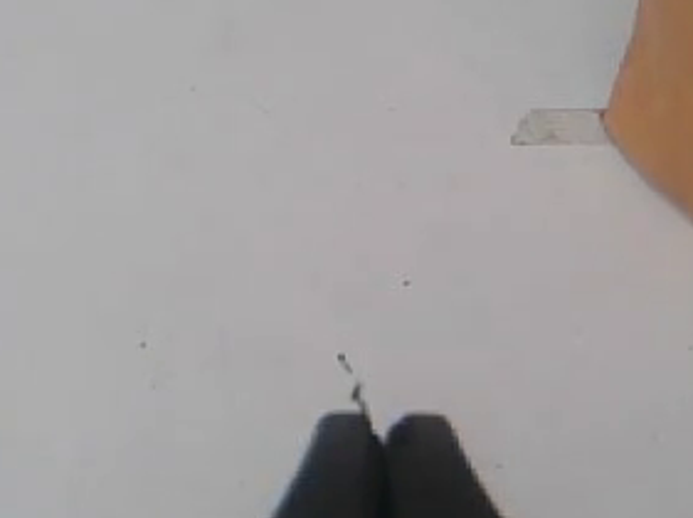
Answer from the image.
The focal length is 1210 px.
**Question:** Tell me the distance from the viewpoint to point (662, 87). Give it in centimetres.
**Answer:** Roughly 35.7 centimetres from the viewpoint.

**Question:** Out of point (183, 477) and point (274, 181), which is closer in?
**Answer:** Closer: point (183, 477)

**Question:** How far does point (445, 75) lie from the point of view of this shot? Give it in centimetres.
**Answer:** Point (445, 75) sits about 43.8 centimetres away.

